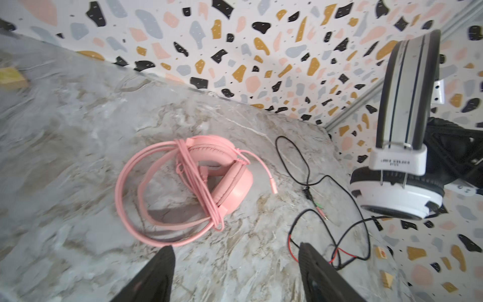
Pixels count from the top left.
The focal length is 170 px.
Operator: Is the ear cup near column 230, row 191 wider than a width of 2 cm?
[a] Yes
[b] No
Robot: [a] Yes
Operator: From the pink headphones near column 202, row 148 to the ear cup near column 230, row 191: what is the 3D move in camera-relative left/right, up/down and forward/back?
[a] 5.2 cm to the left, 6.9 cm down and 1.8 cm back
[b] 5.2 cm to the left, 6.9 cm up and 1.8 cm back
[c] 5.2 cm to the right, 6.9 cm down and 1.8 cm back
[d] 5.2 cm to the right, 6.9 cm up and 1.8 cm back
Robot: [c] 5.2 cm to the right, 6.9 cm down and 1.8 cm back
